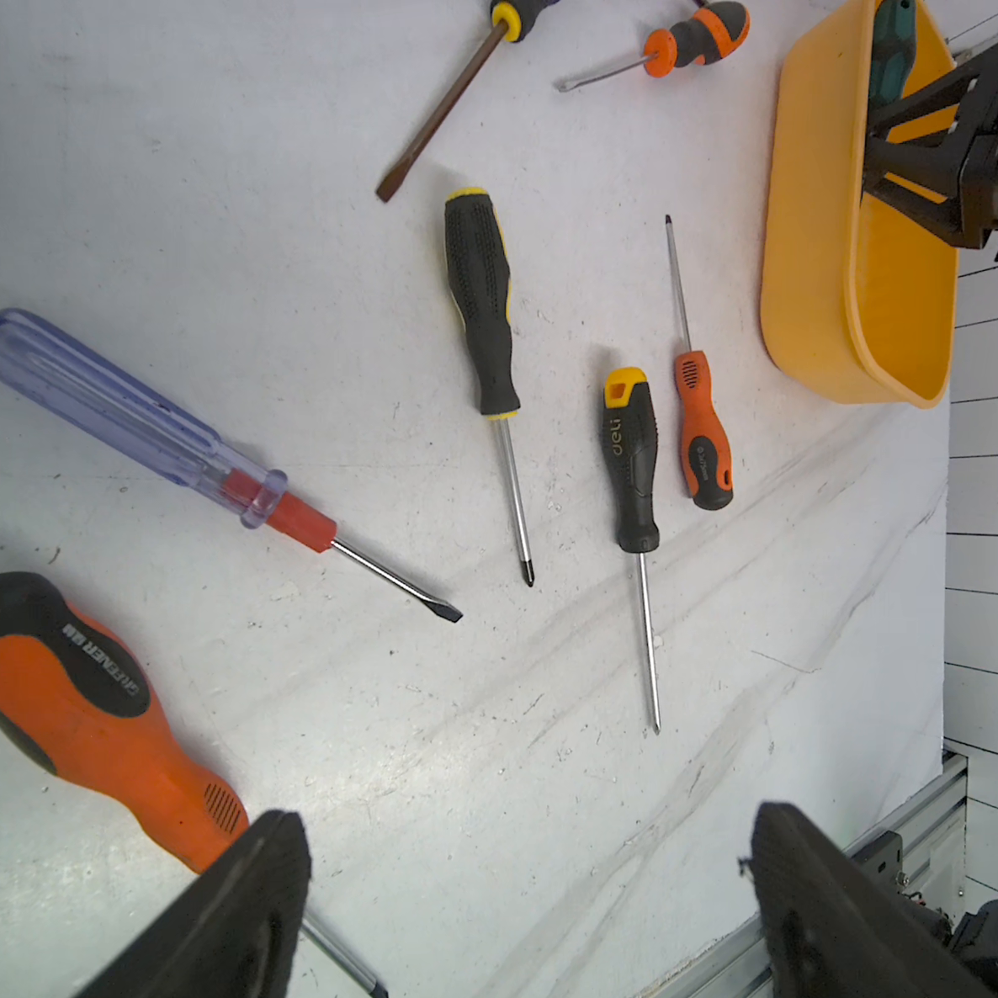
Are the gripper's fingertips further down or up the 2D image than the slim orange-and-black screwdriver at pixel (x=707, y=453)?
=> The gripper's fingertips are further down in the 2D image.
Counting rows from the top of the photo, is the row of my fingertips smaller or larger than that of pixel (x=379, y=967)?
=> The row number is smaller for the fingertips.
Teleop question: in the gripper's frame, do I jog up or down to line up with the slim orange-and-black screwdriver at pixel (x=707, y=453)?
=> It's down in the gripper's frame.
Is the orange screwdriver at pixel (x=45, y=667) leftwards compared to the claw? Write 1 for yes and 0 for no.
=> 1
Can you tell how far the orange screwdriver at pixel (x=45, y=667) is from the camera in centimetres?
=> About 13.9 centimeters from the camera.
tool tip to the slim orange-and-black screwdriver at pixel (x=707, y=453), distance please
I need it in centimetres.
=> I estimate 25.7 centimeters.
